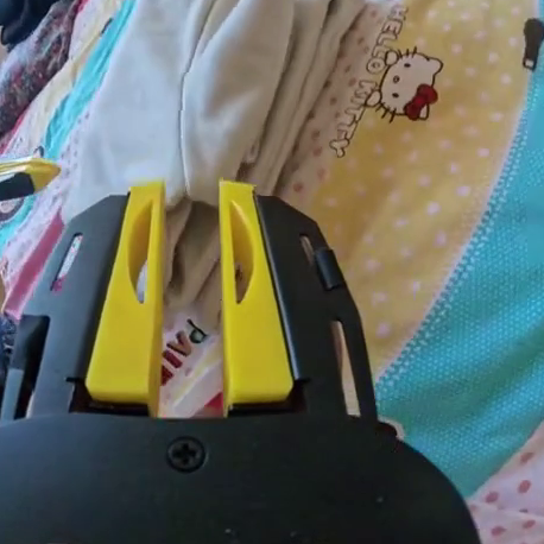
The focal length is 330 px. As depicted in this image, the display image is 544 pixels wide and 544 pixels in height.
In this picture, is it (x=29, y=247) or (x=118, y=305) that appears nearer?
(x=118, y=305)

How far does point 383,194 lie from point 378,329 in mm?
83

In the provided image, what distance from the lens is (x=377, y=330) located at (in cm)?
19.5

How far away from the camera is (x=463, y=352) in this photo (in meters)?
0.17

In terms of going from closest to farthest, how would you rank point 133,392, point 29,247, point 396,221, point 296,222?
1. point 133,392
2. point 296,222
3. point 396,221
4. point 29,247

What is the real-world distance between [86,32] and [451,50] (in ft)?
2.17

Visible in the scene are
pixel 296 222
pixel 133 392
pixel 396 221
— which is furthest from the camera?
pixel 396 221

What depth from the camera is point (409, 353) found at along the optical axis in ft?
0.61

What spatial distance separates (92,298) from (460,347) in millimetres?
182

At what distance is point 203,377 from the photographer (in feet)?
0.80

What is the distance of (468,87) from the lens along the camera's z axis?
0.612ft

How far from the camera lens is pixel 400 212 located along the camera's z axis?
7.89 inches

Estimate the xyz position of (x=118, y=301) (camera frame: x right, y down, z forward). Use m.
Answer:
(-0.036, 0.008, 0.073)

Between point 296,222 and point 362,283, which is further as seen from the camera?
point 362,283

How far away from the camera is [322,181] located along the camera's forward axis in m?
0.23

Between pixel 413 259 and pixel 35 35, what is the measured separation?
0.92 metres

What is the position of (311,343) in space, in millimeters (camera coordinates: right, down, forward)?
(9, 16, 76)

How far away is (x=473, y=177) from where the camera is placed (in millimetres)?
181

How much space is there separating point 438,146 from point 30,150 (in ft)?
2.18

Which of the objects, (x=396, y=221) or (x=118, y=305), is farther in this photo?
(x=396, y=221)

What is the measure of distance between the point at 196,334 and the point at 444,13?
0.32 m

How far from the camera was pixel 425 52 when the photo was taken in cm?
19.7

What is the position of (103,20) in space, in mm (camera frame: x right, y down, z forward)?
(-300, -469, 446)
